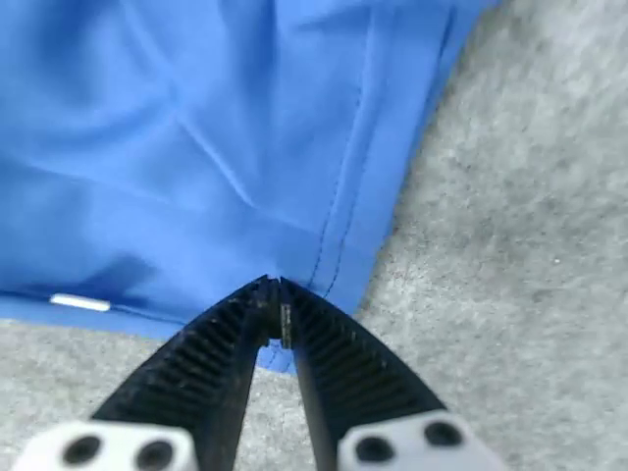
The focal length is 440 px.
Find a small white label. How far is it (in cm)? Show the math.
Position in the image: (79, 303)
Opposite edges: (51, 297), (110, 307)
Apparent span = sqrt((110 - 51)^2 + (307 - 297)^2) = 60 px
True span: about 2.0 cm
Distance from the camera = focal length * true span / apparent span = 440 * 2.0 / 60 = 14.7 cm
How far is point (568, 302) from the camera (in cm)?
13.9
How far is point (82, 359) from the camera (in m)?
0.167
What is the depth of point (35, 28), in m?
0.109
